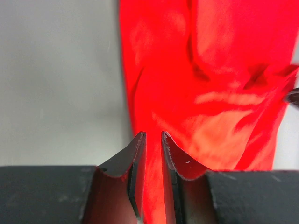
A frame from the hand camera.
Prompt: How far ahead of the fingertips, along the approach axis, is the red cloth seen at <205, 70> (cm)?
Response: 6.7 cm.

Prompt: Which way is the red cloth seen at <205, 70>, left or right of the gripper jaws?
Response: Right.

